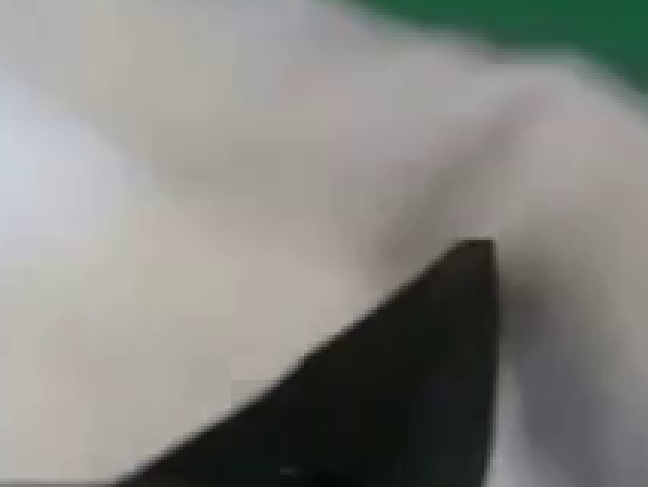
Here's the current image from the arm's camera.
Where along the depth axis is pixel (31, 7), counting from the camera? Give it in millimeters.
194 millimeters
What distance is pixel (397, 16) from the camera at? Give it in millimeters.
202 millimeters
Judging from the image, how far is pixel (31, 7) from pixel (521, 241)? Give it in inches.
4.1 inches
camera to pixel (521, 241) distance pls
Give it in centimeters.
14.3 centimeters
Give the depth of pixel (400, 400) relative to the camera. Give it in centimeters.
7.0 centimeters
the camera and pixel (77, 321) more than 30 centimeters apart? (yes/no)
no
